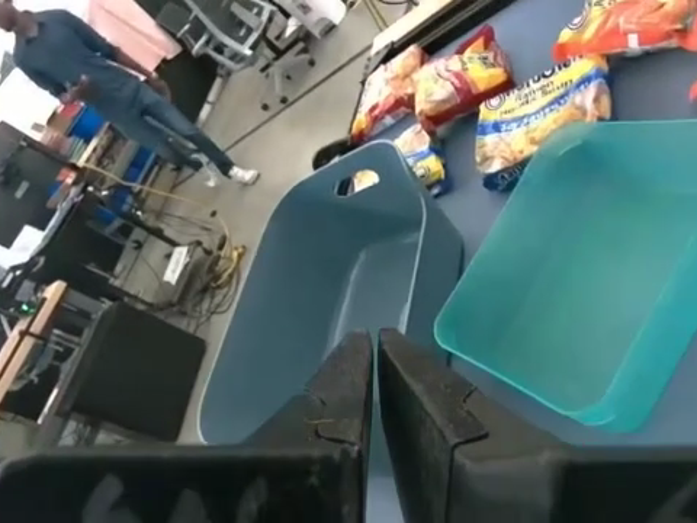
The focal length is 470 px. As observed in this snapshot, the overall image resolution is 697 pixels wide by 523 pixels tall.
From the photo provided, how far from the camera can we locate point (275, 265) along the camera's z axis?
0.486 meters

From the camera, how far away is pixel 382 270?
508mm

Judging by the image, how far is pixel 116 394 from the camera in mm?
2297

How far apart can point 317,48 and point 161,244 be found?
212.5 cm

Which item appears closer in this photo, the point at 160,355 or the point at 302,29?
the point at 160,355

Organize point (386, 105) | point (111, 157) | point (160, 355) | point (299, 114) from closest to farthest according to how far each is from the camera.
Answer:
point (386, 105)
point (160, 355)
point (299, 114)
point (111, 157)

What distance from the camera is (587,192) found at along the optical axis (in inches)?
14.48

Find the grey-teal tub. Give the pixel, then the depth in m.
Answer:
(341,276), 0.533 m

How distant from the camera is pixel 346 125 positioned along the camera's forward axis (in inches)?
111.23

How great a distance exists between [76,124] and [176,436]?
10.918 feet

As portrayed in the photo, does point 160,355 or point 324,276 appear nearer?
point 324,276

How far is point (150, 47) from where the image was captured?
17.168ft

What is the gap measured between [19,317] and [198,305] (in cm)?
101.6

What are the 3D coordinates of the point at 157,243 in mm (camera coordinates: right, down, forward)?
(-1673, -158, 4045)

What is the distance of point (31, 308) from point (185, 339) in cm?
91.5

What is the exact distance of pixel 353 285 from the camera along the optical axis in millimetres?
528

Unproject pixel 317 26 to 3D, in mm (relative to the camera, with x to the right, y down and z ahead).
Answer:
(-269, -1981, 3967)

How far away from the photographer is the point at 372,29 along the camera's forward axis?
10.825 ft
